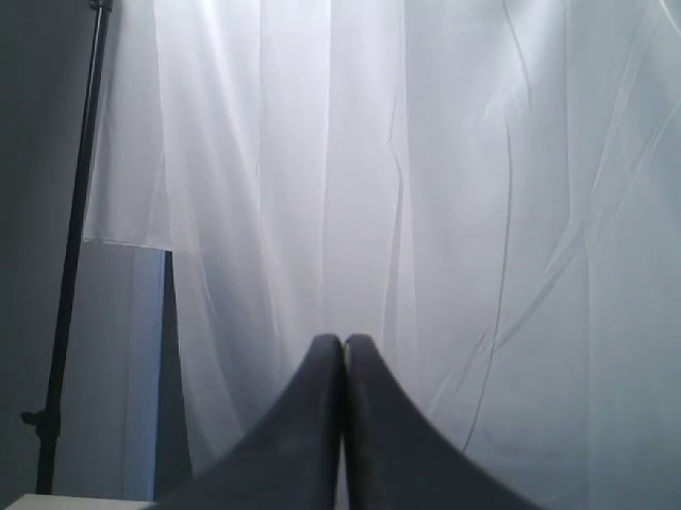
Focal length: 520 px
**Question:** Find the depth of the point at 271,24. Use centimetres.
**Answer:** It's 86.4 cm away.

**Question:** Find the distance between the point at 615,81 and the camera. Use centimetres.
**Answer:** Close to 82.5 cm.

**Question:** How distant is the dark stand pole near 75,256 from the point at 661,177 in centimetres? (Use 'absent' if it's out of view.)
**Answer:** They're about 90.0 cm apart.

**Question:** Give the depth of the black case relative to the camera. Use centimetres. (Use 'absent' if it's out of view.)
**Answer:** absent

